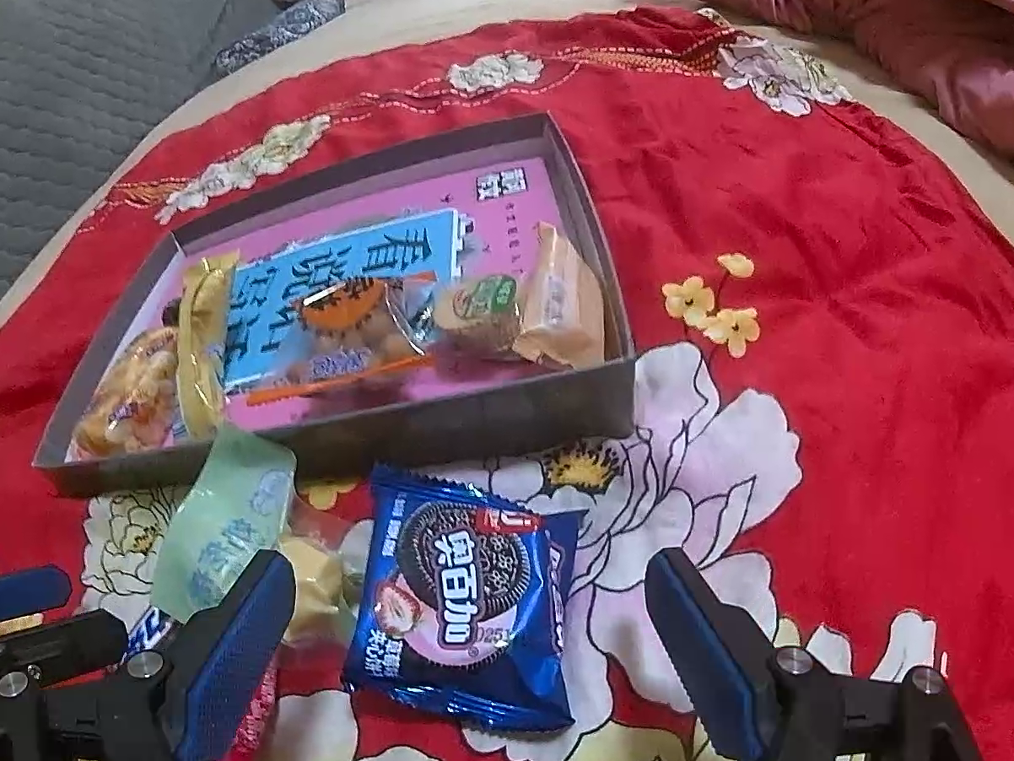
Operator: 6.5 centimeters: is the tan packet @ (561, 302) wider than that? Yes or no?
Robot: No
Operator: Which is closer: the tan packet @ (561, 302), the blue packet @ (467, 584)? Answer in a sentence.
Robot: Pretty sure it's the blue packet.
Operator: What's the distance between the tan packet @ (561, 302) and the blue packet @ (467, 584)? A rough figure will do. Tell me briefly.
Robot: Roughly 10 centimeters.
